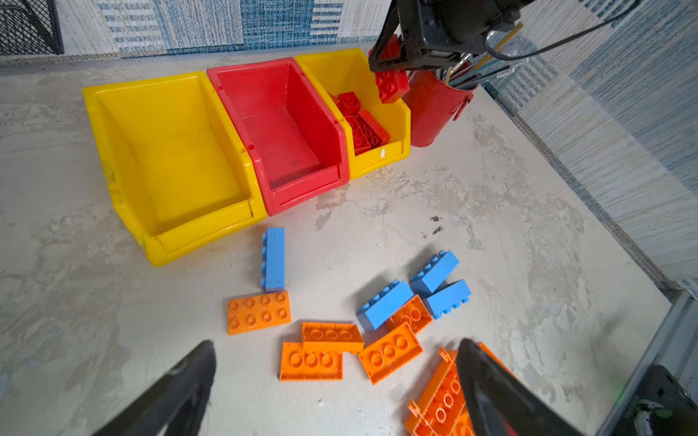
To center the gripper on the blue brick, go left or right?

Left.

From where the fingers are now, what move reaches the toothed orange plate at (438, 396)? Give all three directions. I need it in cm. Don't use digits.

Right eleven centimetres, down twenty centimetres, forward nine centimetres.

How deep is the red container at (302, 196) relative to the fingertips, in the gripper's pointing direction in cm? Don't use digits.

Twenty-two centimetres.

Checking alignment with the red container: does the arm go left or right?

Left.

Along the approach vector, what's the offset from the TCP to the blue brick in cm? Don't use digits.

Sixteen centimetres.

